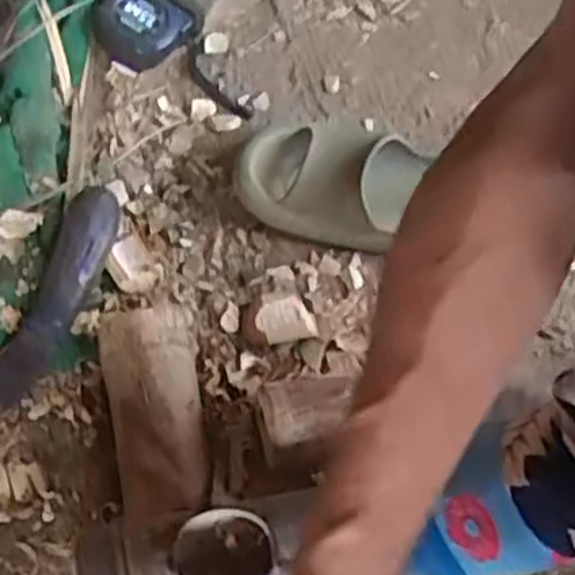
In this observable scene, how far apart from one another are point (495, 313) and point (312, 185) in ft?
1.16

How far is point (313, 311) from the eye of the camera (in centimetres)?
73.6

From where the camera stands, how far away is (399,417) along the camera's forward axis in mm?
395

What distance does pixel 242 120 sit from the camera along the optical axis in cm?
81.5

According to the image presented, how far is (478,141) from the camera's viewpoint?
0.42m

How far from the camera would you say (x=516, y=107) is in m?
0.41

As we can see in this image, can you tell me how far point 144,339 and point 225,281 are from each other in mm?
108

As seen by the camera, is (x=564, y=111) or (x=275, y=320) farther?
(x=275, y=320)

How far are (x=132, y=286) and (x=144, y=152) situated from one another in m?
0.14

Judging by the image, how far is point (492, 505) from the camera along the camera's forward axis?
0.56m

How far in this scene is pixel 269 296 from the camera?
0.73 m

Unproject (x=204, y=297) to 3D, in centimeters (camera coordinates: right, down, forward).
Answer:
(-7.0, 0.8, 73.0)

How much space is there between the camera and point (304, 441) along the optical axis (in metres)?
0.62

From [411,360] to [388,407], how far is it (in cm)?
2.3

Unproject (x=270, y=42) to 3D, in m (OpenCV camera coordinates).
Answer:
(-0.017, -0.243, 0.861)

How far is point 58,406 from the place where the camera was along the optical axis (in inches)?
26.40

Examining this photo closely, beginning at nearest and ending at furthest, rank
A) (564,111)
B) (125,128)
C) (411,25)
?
1. (564,111)
2. (125,128)
3. (411,25)

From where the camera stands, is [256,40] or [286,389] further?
[256,40]

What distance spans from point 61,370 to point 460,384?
37.2 cm

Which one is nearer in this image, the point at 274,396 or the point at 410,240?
the point at 410,240

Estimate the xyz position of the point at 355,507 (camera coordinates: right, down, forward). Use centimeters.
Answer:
(2.7, 9.0, 38.2)

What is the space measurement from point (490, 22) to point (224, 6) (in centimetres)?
27.3

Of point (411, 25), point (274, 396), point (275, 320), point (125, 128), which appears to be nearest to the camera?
point (274, 396)
